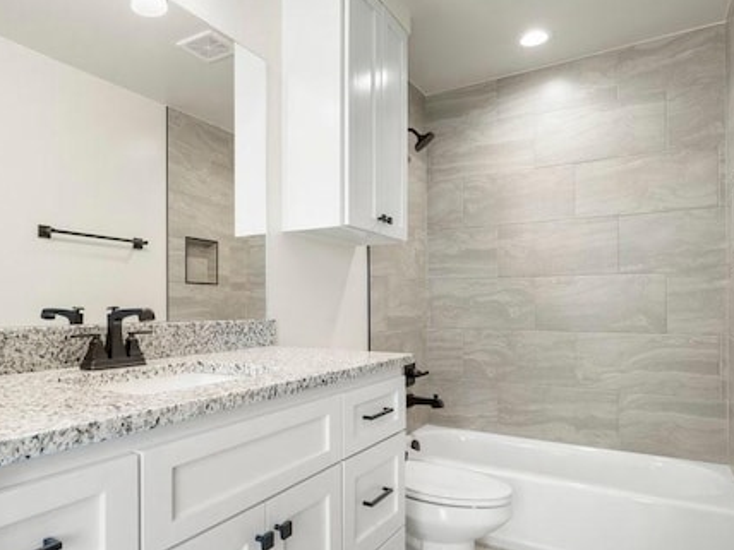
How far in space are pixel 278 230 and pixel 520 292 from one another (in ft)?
5.41

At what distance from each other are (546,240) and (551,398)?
88 cm

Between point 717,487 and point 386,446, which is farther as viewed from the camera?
point 717,487

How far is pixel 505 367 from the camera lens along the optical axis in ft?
9.83

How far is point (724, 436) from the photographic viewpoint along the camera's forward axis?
8.38 feet

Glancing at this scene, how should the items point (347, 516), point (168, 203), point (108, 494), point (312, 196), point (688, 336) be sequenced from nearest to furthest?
point (108, 494) → point (347, 516) → point (168, 203) → point (312, 196) → point (688, 336)

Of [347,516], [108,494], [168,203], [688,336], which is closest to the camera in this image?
[108,494]

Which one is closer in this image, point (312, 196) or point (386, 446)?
point (386, 446)

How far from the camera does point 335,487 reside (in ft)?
3.90

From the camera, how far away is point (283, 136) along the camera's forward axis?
1927mm

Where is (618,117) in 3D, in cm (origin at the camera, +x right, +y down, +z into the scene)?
(129, -82, 285)

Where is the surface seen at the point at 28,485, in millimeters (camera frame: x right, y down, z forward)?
(-417, 259, 553)

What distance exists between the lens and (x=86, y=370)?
111 cm

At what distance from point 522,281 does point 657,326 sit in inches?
26.6

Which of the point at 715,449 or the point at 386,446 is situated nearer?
the point at 386,446

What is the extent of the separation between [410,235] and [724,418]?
5.80 feet

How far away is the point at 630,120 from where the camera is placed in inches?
111

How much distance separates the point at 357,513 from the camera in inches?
51.2

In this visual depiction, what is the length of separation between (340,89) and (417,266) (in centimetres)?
147

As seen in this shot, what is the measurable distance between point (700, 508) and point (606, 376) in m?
0.80

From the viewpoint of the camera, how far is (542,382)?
290cm

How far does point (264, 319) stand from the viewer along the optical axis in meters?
1.79

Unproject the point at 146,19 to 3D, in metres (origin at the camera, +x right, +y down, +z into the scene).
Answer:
(-0.65, -0.75, 1.44)
